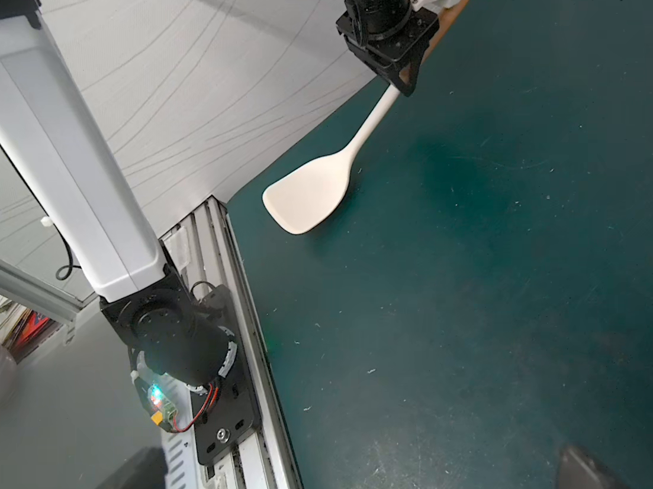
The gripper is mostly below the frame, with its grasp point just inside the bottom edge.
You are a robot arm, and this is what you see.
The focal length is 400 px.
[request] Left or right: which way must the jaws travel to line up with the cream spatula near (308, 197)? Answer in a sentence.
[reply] To reach the cream spatula near (308, 197), the hand has to go left.
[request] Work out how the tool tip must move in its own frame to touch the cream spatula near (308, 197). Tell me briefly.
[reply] Move 6.5 centimetres left, 9.5 centimetres down and 42.8 centimetres forward.
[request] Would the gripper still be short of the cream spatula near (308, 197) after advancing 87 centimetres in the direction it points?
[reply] No
